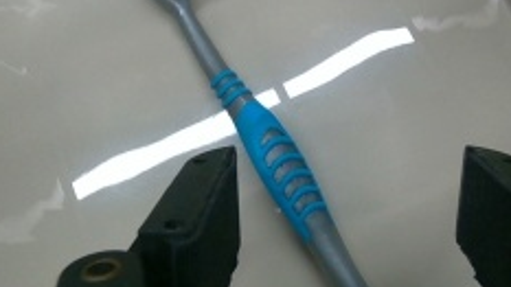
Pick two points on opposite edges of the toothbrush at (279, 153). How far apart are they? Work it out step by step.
True span: about 1.3 cm
Endpoints: (255, 168), (295, 145)
Span in the image = sqrt((295 - 255)^2 + (168 - 145)^2) = 46 px
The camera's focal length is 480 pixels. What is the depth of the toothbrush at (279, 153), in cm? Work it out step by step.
Depth = focal length * true span / span in the image = 480 * 1.3 / 46 = 13.6 cm
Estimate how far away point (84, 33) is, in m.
0.144
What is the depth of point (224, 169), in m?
0.092
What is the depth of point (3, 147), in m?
0.143
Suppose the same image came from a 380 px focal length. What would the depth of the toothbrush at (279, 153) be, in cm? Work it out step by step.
Depth = focal length * true span / span in the image = 380 * 1.3 / 46 = 10.7 cm
